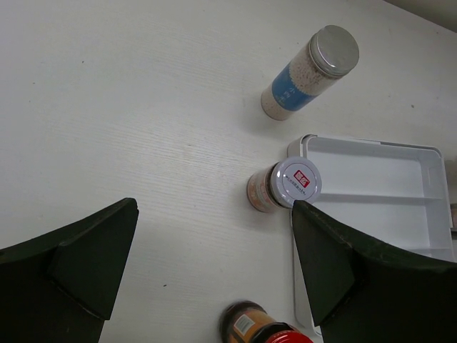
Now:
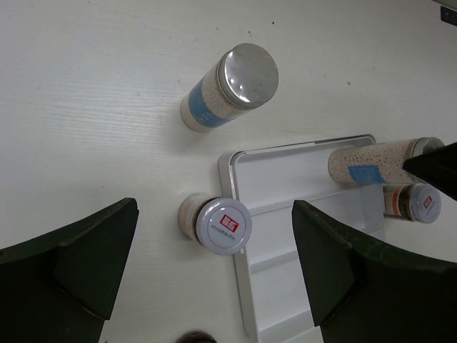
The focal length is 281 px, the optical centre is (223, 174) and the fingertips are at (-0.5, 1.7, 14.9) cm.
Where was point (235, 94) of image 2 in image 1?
[324, 59]
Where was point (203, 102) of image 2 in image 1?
[288, 78]
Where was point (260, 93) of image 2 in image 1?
[343, 64]
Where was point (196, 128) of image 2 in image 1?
[273, 114]
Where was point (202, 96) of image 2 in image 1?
[289, 72]
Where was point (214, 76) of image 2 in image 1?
[305, 50]
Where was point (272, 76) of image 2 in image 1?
[354, 53]
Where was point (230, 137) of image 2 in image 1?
[300, 129]
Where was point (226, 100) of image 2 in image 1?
[313, 68]
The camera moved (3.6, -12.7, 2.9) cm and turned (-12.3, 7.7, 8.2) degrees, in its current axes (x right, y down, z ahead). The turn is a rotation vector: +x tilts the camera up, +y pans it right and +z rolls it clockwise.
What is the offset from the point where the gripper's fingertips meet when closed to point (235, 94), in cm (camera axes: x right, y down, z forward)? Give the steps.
Match in image 1: (324, 59)
Lens distortion: small
Corrected for the turn = (324, 59) rotated by (12.3, -7.7, -8.2) degrees = (270, -26)
Disparity in y = -26 - 94 = -120 px
Pixels from centre = -26 - 174 = -200 px
Depth = (focal length × move down - pixels from centre × move ahead) / disparity = (281 × (-12.7) - (-200) × 2.9) / (-120) = (-3568.7 - (-580)) / (-120) = -2988.7 / (-120) = 24.9 cm
Right of the camera = (x - centre x) × depth / focal length = (235 - 223) × 24.9 / 281 = 1.1 cm
Down from the camera = (y - centre y) × depth / focal length = (94 - 174) × 24.9 / 281 = -7.1 cm
Offset = (right, down, depth) - fingertips = (1.1, -7.1, 24.9) - (-0.5, 1.7, 14.9) = (1.6, -8.8, 10.0) cm
Would the fingertips close on that exact spot? no
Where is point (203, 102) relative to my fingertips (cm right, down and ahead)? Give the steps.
Match in image 1: (288, 78)
Lens distortion: small
Corrected for the turn = (288, 78) rotated by (12.3, -7.7, -8.2) degrees = (234, 0)
Disparity in y = 0 - 102 = -102 px
Pixels from centre = 0 - 174 = -174 px
Depth = (focal length × move down - pixels from centre × move ahead) / disparity = (281 × (-12.7) - (-174) × 2.9) / (-102) = (-3568.7 - (-504.6)) / (-102) = -3064.1 / (-102) = 30.0 cm
Right of the camera = (x - centre x) × depth / focal length = (203 - 223) × 30.0 / 281 = -2.1 cm
Down from the camera = (y - centre y) × depth / focal length = (102 - 174) × 30.0 / 281 = -7.7 cm
Offset = (right, down, depth) - fingertips = (-2.1, -7.7, 30.0) - (-0.5, 1.7, 14.9) = (-1.6, -9.4, 15.1) cm
Would the fingertips close on that exact spot? no
